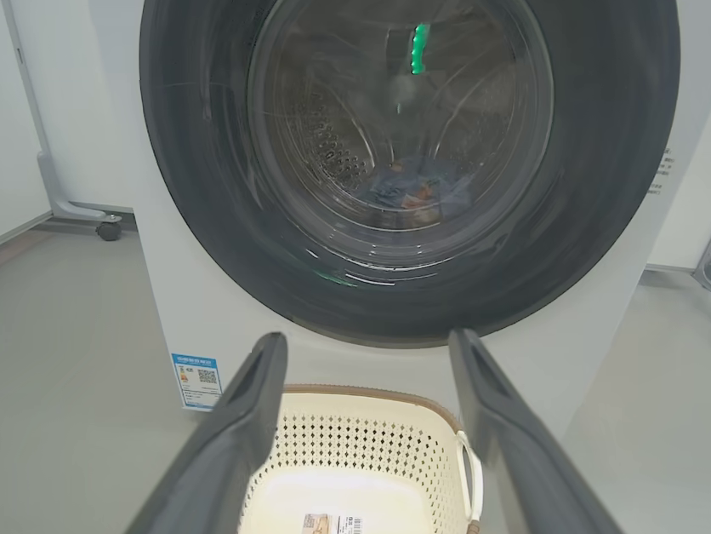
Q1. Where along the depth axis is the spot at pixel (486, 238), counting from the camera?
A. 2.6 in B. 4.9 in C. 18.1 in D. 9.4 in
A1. C

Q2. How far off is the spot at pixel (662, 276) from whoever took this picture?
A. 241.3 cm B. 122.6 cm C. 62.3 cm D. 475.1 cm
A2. B

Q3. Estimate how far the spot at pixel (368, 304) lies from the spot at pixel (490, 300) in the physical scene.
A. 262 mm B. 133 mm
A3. B

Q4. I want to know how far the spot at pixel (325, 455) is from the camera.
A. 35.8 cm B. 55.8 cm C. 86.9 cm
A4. B

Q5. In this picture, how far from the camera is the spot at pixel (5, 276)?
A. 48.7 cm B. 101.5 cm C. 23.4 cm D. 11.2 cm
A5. B

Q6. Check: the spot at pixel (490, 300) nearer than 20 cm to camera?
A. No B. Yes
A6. A

